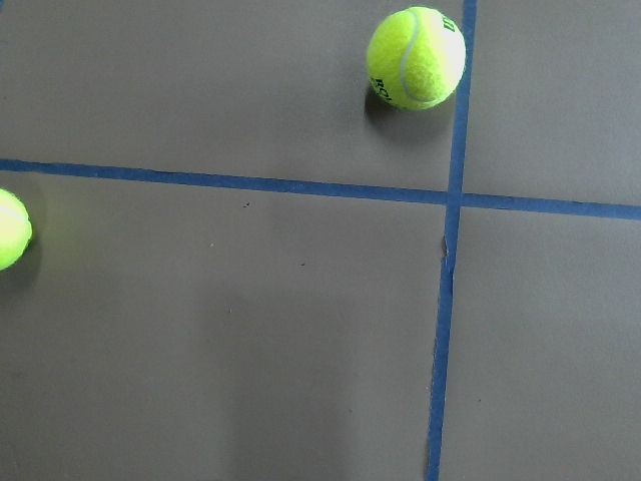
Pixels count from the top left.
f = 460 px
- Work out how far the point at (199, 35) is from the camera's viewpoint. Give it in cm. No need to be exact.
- The camera is 38 cm from the point at (199, 35).
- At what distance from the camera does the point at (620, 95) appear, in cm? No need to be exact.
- The camera is 34 cm from the point at (620, 95).
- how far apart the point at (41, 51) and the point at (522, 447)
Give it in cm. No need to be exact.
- Close to 50 cm.
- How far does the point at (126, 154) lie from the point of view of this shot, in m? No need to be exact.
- Close to 0.38 m.
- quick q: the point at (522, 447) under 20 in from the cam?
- Yes
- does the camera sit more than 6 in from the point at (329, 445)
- Yes
